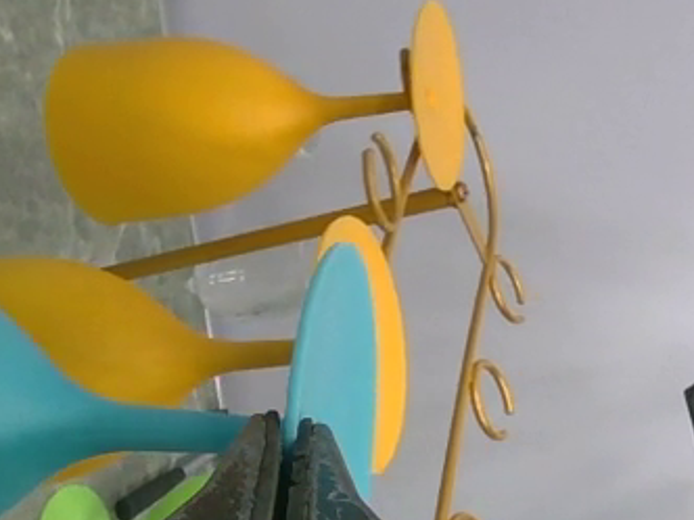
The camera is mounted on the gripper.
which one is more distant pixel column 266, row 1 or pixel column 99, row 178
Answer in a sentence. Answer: Pixel column 266, row 1 is further.
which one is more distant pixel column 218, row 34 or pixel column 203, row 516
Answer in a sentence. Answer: Pixel column 218, row 34 is further.
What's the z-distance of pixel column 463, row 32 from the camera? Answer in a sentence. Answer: The camera is 31.2 inches from pixel column 463, row 32.
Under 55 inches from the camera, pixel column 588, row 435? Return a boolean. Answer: True
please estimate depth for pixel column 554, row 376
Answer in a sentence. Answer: It's about 29.9 inches away.
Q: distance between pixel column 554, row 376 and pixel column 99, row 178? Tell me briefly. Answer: About 18.7 inches, straight-line.
